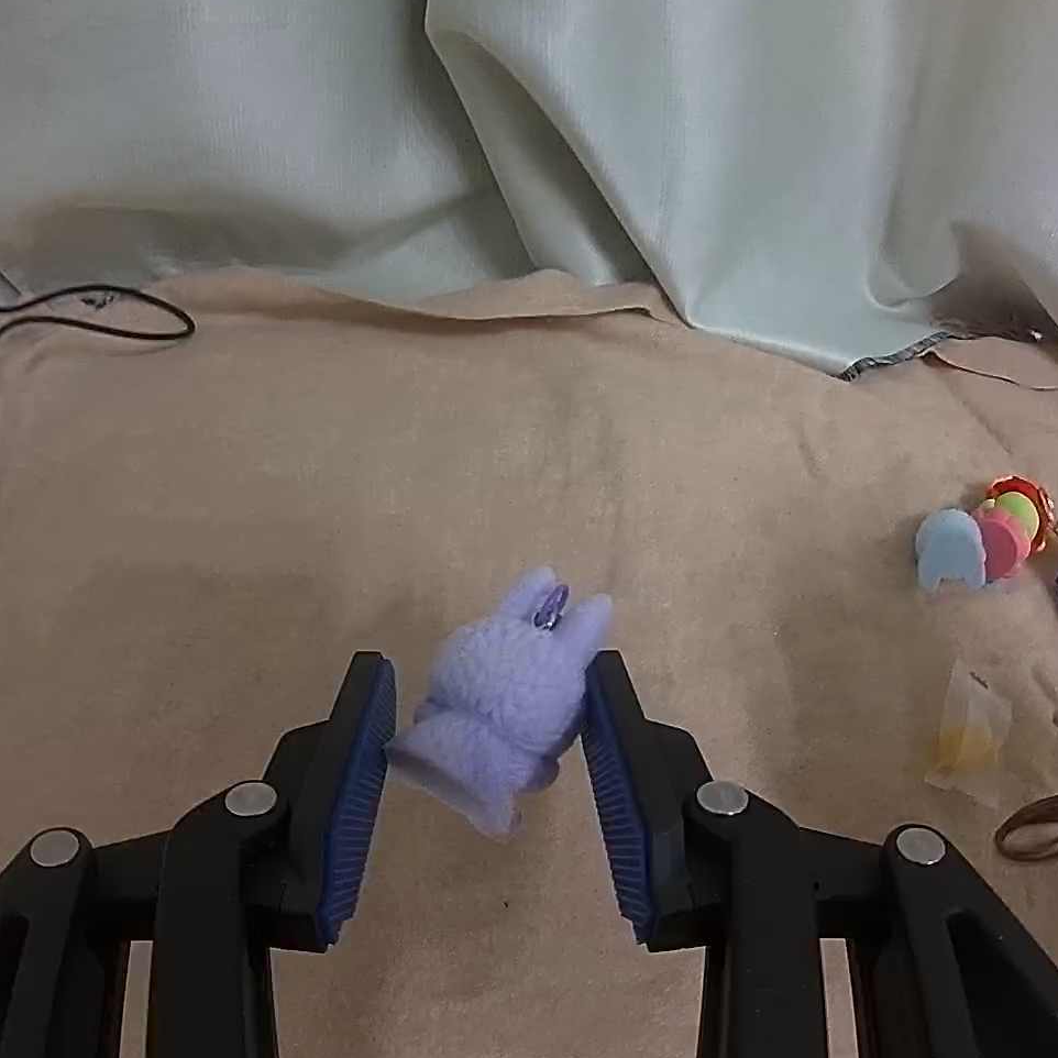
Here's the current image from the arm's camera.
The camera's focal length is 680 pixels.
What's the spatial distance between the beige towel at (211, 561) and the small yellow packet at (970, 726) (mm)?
276 mm
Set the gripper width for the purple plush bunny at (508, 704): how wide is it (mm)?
27 mm
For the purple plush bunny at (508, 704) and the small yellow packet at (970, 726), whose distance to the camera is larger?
the small yellow packet
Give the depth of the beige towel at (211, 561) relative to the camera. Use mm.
231 mm
